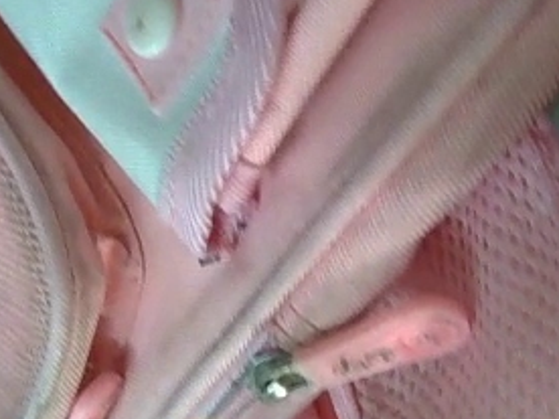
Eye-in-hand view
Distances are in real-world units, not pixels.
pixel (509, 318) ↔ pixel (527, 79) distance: 3.7 cm
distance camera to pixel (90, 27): 15.5 cm
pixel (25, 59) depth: 17.6 cm
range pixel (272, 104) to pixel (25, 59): 7.4 cm
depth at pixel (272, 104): 12.8 cm
